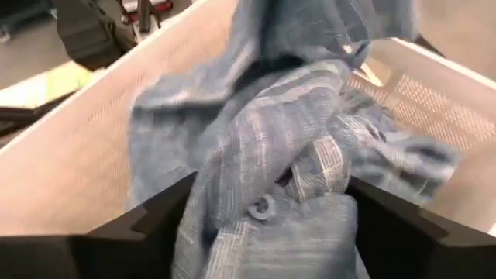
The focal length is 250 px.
Prompt: Shift the hand to face the bunched blue striped garment at 280,139: how much over and up or down? (Unit: centimeters)
Response: 0.0 centimeters right / 2.6 centimeters up.

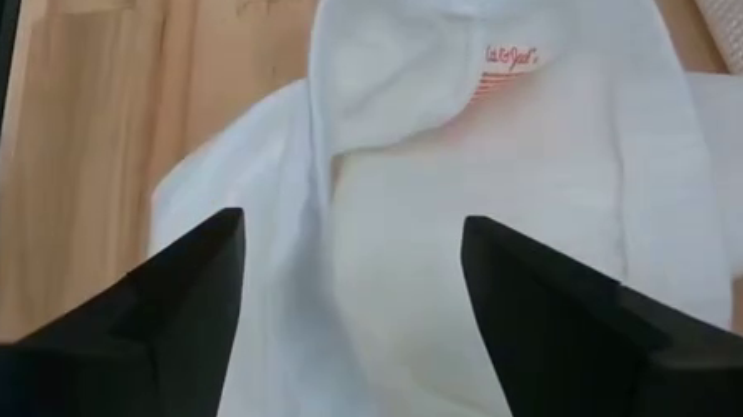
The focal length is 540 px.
Prompt: Shift the hand to face the orange-lettered neck label at 516,65: how much over and up or down? (Unit: centimeters)
Response: 5.6 centimeters right / 1.8 centimeters up.

